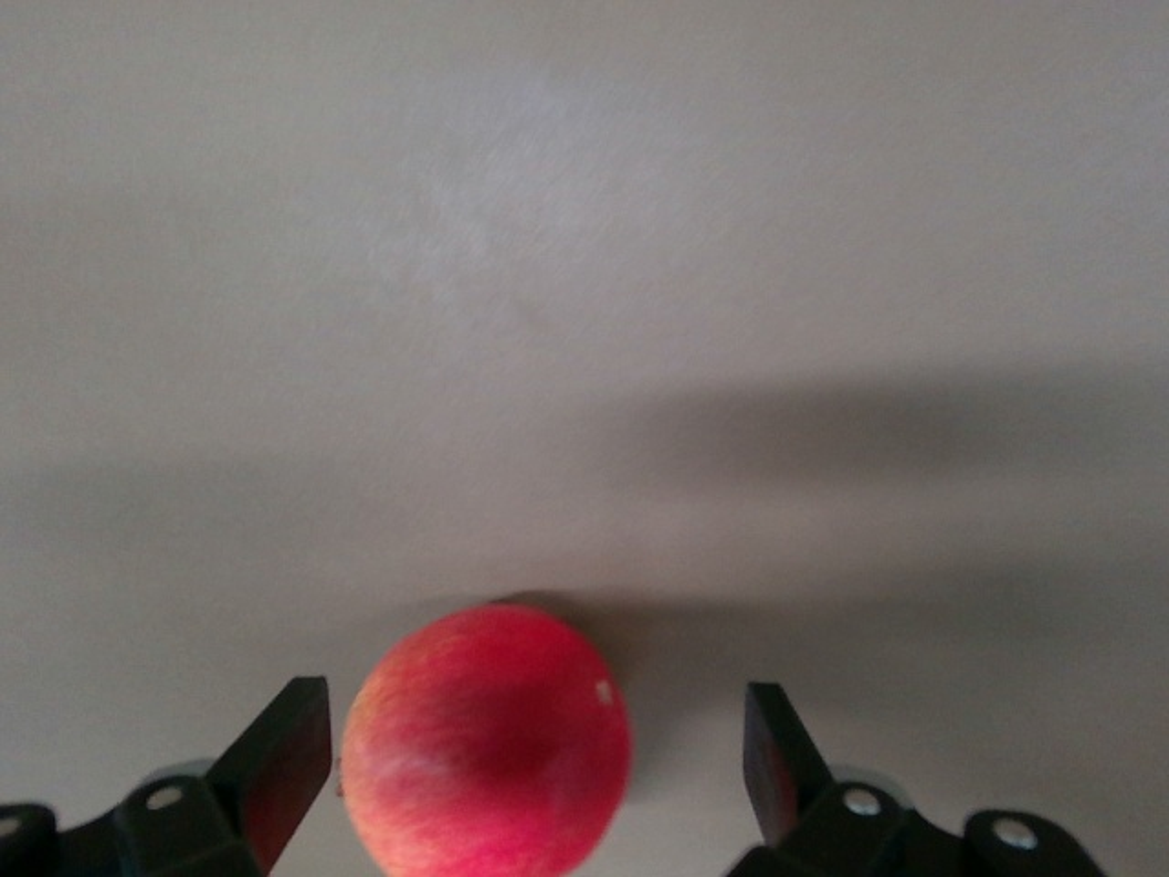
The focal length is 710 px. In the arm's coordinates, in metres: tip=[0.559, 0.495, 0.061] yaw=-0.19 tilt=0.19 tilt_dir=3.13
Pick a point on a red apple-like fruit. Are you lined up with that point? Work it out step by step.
Red apple-like fruit: at (484, 748)
Going straight down, the gripper lands at: (565, 651)
Error right in the image ≈ -0.016 m
Error up in the image ≈ -0.017 m
Image right, in the arm's axes = (cos(yaw), sin(yaw)) = (cos(-0.19), sin(-0.19)) = (0.982, -0.189)
Image up, in the arm's axes = (-sin(yaw), cos(yaw)) = (0.189, 0.982)
Move = error right × image right + error up × image up = -0.016 × (0.982, -0.189) + (-0.017) × (0.189, 0.982) = (-0.019, -0.014) m
Target = tip + move = (0.559, 0.495) + (-0.019, -0.014) = (0.540, 0.481) m
Length of the move = √((-0.019)² + (-0.014)²) = 0.024 m
Lined up (within 0.02 m)? 0.024 ≥ 0.02, so no
